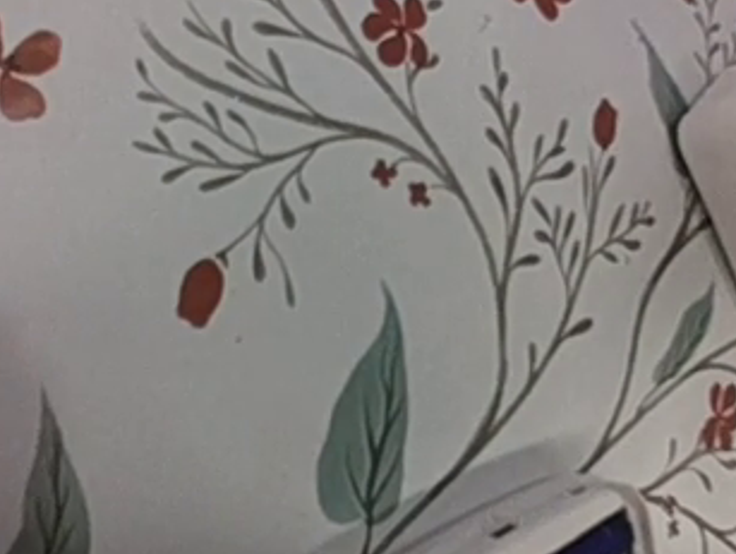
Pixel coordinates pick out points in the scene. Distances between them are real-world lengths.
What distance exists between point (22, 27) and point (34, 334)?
0.036m

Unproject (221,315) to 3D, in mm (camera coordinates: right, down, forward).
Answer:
(-18, 5, 99)

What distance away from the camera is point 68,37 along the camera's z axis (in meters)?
0.090

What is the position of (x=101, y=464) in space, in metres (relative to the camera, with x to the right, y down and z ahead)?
(-0.031, 0.021, 0.089)

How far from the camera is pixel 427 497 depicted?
114 millimetres

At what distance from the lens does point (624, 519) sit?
120 mm

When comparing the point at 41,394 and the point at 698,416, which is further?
the point at 698,416

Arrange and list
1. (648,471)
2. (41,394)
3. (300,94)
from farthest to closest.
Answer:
(648,471) > (300,94) > (41,394)

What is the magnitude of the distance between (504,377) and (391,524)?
0.029 m

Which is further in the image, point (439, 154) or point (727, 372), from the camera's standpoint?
point (727, 372)

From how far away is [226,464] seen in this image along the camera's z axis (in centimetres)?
9.8

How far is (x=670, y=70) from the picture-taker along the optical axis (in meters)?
0.157

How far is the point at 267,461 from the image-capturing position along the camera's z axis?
0.101 m

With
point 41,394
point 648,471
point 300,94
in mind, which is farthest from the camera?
point 648,471

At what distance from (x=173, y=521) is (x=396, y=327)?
4.1 cm

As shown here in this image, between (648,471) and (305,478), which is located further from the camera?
(648,471)

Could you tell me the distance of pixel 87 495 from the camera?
0.088 m

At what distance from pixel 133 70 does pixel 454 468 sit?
0.232 ft

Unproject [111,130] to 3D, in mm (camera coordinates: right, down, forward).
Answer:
(-30, -17, 93)

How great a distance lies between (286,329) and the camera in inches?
4.08

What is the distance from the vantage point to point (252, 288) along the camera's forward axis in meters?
0.101

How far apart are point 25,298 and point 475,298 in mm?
65

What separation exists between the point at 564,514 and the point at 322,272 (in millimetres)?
49
